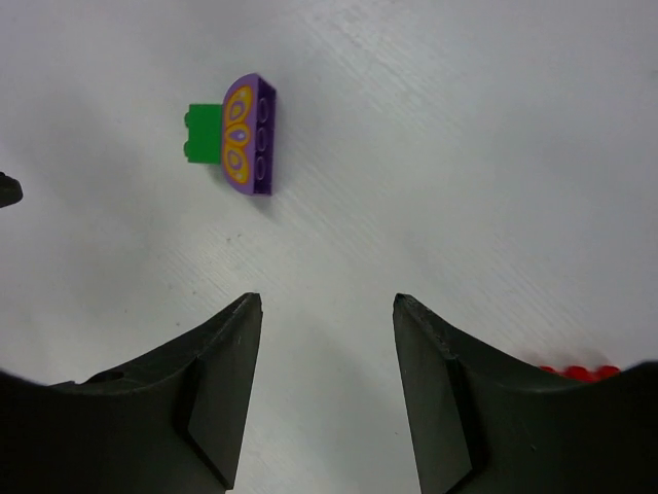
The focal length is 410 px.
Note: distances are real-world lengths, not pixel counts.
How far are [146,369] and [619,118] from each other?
0.784 feet

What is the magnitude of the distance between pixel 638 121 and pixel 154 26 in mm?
277

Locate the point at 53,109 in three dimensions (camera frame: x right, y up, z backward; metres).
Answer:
(-0.182, 0.091, -0.268)

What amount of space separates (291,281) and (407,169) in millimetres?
95

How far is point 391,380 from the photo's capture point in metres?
0.242

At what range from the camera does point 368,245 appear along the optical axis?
0.236 meters

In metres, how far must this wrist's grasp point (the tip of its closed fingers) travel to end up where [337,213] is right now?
0.097

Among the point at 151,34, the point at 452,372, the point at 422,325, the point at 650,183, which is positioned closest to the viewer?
the point at 452,372

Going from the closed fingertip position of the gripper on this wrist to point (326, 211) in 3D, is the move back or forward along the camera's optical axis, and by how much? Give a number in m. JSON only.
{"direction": "forward", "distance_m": 0.089}

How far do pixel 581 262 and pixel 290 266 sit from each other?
16.1 centimetres

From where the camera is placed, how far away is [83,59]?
260 mm

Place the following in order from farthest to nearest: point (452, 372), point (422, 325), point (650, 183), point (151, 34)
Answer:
point (151, 34) → point (650, 183) → point (422, 325) → point (452, 372)

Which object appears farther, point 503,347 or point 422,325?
point 503,347

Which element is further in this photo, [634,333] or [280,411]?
[280,411]

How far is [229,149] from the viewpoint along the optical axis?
214 millimetres

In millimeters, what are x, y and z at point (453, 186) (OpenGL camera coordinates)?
(71, 32, -223)

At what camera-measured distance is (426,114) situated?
0.221m

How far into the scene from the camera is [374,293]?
9.37 inches

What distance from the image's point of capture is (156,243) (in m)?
0.263

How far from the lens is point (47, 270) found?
283 millimetres

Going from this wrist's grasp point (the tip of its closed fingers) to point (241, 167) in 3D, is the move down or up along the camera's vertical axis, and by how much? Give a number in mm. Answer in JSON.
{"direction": "up", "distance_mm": 62}

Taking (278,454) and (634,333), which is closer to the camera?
(634,333)

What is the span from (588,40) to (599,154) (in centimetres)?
5.7

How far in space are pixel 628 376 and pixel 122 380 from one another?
0.238 ft

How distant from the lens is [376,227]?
0.766ft

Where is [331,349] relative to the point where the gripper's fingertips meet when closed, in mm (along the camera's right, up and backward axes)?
(4, -43, -98)

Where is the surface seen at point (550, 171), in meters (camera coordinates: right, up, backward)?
(0.119, 0.039, -0.212)
